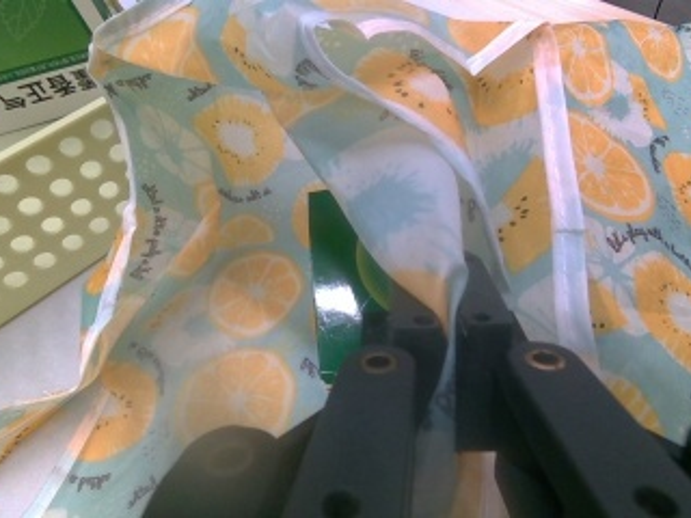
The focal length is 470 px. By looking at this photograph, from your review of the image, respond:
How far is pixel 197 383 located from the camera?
21.7 cm

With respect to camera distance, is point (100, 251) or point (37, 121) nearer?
point (100, 251)

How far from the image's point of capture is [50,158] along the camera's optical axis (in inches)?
8.44

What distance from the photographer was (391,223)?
0.095m

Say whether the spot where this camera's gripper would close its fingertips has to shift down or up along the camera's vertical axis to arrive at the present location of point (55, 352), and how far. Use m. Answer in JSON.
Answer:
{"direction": "down", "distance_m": 0.039}

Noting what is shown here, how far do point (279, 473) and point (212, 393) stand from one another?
0.555ft

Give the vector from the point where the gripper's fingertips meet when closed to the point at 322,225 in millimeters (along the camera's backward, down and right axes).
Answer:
(-24, -16, -26)

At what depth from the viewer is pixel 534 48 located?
0.483 feet

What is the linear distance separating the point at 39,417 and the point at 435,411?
20.8cm

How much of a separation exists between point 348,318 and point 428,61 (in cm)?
7.5

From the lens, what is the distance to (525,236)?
0.118 meters

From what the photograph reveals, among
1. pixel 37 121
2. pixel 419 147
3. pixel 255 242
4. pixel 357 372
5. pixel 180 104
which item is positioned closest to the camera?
pixel 357 372

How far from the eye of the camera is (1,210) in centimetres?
21.5

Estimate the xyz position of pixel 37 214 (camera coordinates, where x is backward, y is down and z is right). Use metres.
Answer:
(-0.227, -0.020, -0.139)

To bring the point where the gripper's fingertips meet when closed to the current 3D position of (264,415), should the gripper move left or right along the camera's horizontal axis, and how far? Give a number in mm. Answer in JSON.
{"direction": "left", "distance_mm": 53}

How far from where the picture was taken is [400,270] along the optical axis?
0.299ft

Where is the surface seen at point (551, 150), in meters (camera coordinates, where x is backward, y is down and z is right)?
(-0.125, -0.030, 0.057)

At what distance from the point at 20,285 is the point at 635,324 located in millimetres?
284

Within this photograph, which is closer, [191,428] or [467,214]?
[467,214]

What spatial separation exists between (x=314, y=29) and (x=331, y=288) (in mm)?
63

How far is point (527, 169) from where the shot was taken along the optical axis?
12.8cm

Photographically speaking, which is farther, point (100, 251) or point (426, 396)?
point (100, 251)

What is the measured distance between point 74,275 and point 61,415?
0.076m

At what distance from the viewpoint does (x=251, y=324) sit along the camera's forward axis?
0.226 metres

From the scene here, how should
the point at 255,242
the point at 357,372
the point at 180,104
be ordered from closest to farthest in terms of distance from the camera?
the point at 357,372, the point at 180,104, the point at 255,242

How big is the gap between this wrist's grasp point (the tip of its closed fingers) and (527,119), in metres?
0.064

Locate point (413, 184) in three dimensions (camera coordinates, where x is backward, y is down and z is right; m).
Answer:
(-0.096, -0.015, 0.014)
